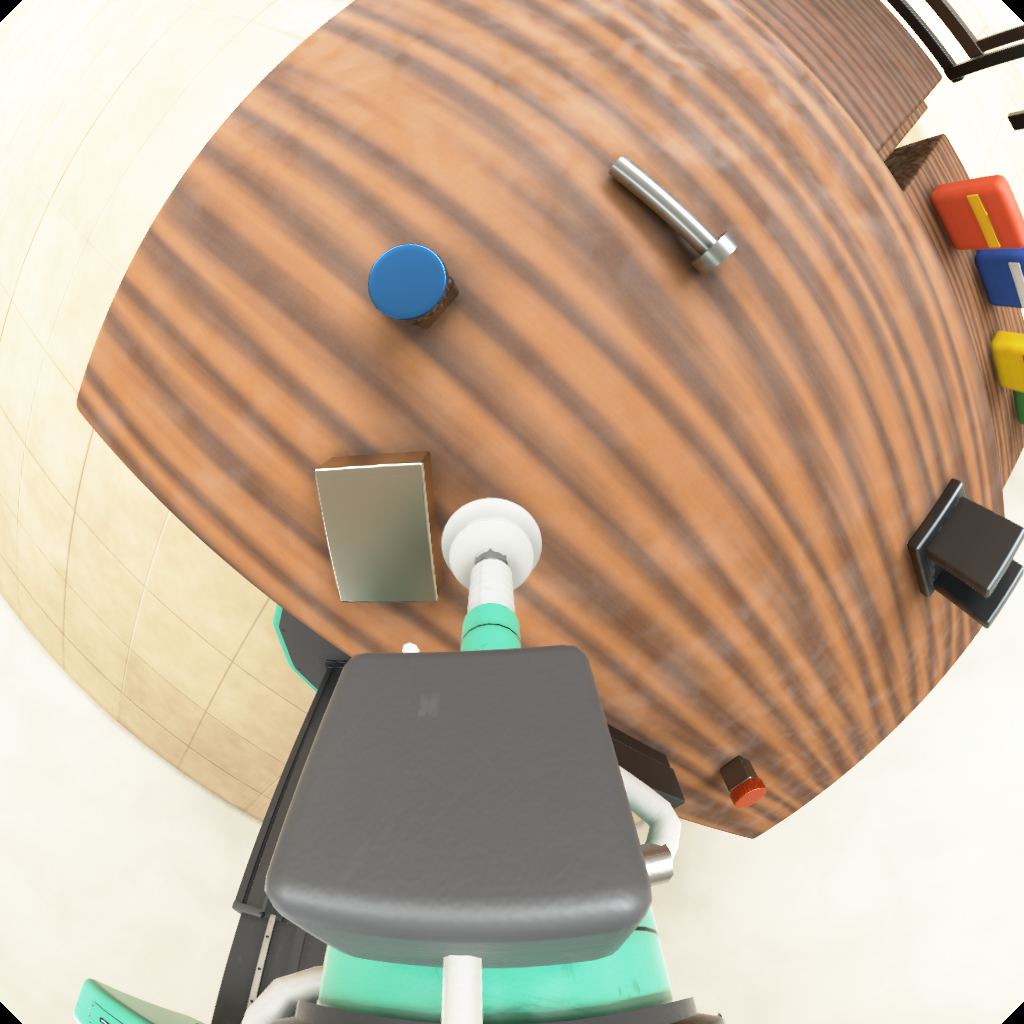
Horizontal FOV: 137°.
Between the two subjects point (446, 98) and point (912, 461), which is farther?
point (912, 461)

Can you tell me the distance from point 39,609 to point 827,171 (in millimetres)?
3003

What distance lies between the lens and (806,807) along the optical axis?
1165mm

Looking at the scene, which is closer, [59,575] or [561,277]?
[561,277]

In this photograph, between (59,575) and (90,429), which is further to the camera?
(59,575)

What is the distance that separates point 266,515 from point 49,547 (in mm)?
2048

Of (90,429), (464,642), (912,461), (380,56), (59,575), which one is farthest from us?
(59,575)

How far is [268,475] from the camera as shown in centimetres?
25.6

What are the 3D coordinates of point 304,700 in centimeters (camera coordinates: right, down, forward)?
(-76.3, 69.3, 133.8)

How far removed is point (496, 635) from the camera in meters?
0.114

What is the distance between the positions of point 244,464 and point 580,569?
244 millimetres

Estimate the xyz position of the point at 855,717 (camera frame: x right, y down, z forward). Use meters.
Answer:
(0.464, 0.278, 0.397)

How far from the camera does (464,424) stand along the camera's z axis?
25.1cm

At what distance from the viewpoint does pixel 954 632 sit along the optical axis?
1.206 feet

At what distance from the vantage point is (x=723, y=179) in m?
0.196

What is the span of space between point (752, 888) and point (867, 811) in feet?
1.841

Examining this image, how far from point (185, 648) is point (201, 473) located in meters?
1.544

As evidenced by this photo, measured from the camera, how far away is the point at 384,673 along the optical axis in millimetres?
47

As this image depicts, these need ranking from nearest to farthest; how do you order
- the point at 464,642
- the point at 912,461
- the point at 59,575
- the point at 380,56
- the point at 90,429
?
the point at 464,642
the point at 380,56
the point at 912,461
the point at 90,429
the point at 59,575

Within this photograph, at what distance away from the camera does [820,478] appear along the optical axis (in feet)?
0.895

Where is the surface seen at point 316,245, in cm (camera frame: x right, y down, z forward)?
(-11.9, -16.2, 20.6)

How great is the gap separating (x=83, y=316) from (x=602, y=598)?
5.701 feet

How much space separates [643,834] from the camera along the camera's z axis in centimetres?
168.1
